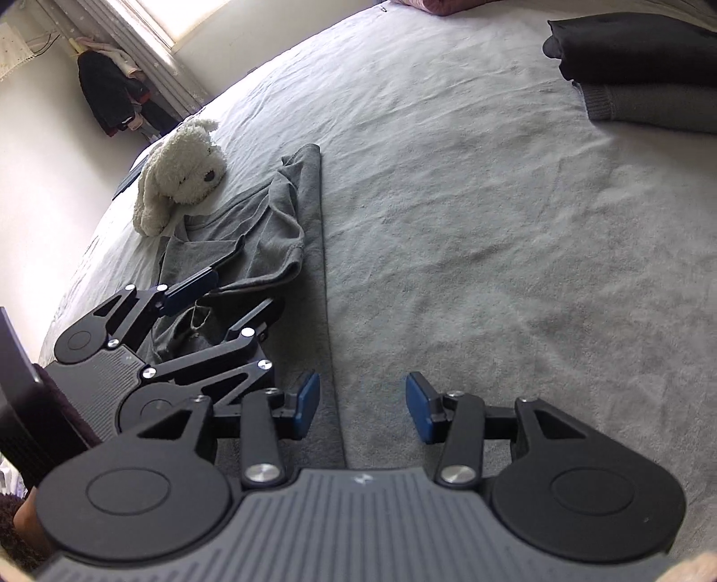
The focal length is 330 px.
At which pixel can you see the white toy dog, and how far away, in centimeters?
(182, 174), 45.2 centimeters

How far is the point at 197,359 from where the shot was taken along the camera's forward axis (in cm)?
15.6

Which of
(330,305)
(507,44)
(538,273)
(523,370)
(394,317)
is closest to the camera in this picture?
(523,370)

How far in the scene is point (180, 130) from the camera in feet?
1.44

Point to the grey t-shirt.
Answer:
(251, 233)

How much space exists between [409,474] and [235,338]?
0.15 metres

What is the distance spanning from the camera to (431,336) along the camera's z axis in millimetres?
181

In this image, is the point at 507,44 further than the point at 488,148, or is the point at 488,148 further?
the point at 507,44

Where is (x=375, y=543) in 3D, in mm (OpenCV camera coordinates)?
(2, 38, 41)

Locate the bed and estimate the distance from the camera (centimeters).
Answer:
(493, 224), 20.3 centimeters

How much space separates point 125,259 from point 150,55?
2.11 metres

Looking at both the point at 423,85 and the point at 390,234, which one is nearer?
the point at 390,234

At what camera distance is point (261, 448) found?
0.214ft

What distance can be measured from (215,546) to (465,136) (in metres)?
0.31

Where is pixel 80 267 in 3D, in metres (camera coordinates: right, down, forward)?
(-1.074, -0.116, 0.939)

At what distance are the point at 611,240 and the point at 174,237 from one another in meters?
0.47

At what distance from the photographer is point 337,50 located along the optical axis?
65.9 cm

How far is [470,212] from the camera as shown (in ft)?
0.71

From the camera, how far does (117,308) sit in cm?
17.6

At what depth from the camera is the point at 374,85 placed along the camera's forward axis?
0.41 meters
